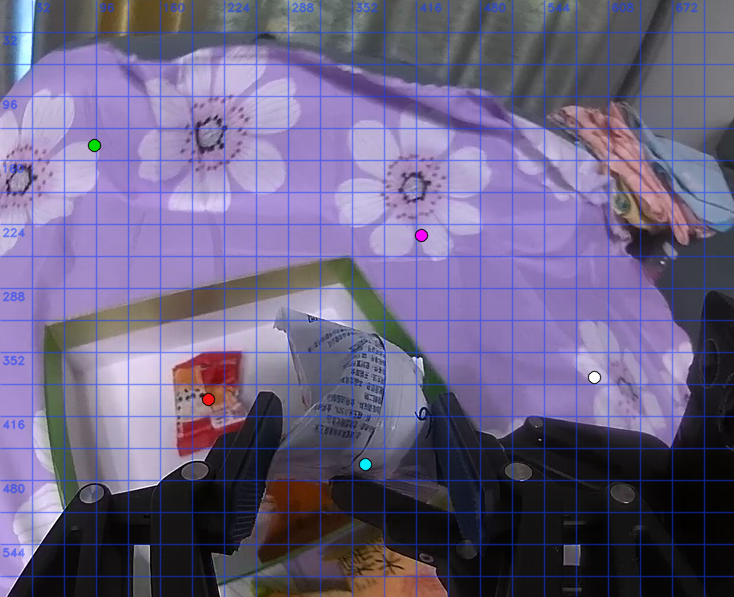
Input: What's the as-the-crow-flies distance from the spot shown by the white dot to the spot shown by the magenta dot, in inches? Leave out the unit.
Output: 12.4
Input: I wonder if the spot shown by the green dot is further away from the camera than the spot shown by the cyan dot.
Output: Yep.
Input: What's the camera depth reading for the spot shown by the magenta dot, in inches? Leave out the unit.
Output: 20.3
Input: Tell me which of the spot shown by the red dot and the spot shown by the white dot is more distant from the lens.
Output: spot shown by the white dot
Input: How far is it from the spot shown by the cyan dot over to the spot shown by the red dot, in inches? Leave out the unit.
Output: 7.5
